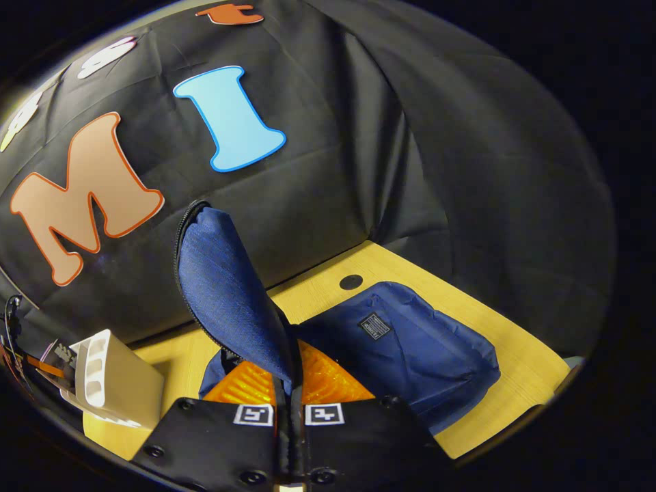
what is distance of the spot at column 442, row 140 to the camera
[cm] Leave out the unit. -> 45.9
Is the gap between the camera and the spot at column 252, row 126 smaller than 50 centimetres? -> yes
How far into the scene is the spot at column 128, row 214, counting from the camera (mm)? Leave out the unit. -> 267
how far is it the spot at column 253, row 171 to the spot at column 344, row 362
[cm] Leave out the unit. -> 38.7
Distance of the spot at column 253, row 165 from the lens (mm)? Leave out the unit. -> 365
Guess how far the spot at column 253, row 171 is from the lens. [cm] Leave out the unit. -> 36.9
